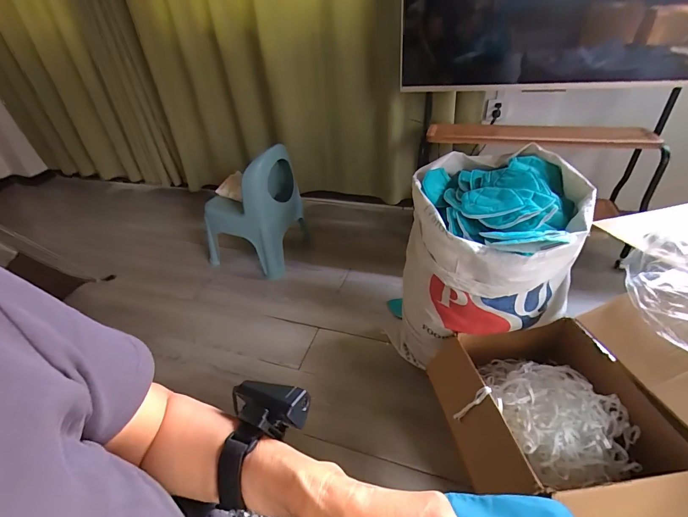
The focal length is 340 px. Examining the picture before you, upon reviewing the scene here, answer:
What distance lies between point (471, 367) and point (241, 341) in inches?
33.03

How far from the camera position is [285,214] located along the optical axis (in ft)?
4.775

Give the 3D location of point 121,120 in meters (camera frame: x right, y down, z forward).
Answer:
(-1.216, -0.753, 1.850)

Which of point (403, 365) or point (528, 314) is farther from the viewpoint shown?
point (403, 365)

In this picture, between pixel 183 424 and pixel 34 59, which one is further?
pixel 34 59

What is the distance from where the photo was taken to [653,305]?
22.58 inches

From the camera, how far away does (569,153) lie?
1.442 m

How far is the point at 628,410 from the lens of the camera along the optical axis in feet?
2.185

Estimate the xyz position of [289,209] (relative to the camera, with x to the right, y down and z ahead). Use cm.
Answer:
(-23.4, -21.2, 145.4)

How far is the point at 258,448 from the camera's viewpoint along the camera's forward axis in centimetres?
28.3

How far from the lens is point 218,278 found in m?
1.483

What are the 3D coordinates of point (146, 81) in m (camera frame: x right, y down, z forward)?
(-0.962, -0.859, 1.648)

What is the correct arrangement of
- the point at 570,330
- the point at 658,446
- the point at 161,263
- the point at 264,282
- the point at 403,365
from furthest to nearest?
the point at 161,263 → the point at 264,282 → the point at 403,365 → the point at 570,330 → the point at 658,446

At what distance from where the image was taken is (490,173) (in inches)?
32.00

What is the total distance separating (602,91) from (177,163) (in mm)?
2039

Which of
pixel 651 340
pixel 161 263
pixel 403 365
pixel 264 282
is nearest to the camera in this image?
pixel 651 340

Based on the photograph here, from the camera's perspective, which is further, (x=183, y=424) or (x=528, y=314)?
(x=528, y=314)

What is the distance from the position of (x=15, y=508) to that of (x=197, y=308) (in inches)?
52.21

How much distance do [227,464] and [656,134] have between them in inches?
69.20

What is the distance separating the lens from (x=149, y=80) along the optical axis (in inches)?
64.57

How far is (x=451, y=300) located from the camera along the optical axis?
0.734 metres

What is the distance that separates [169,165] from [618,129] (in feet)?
7.145

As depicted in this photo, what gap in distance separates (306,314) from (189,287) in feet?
1.813
